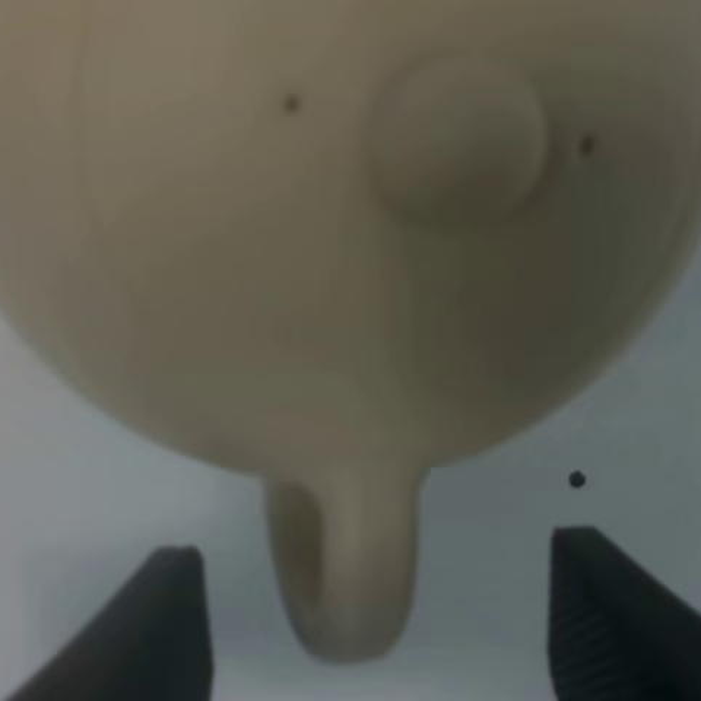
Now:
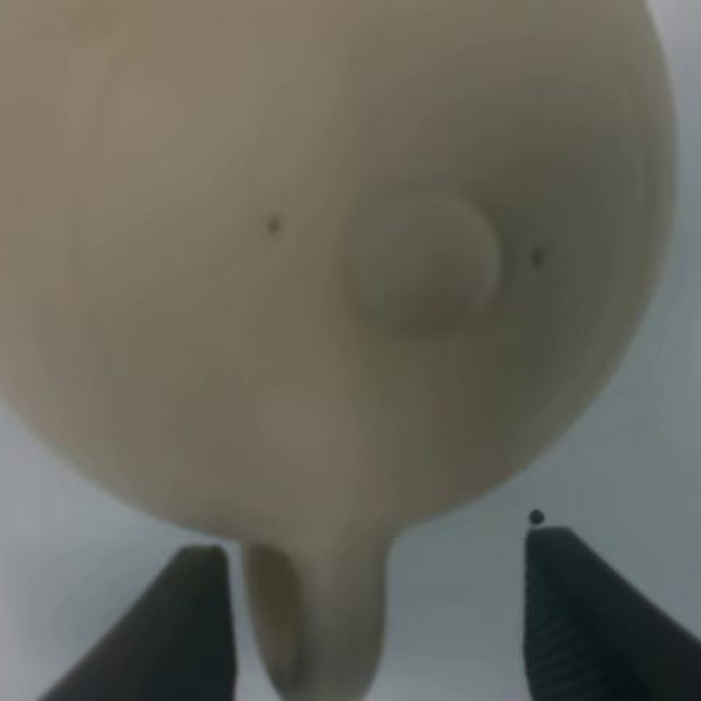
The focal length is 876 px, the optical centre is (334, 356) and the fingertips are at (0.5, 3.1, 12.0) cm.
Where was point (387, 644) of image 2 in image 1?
[417, 599]
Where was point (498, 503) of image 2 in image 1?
[533, 469]
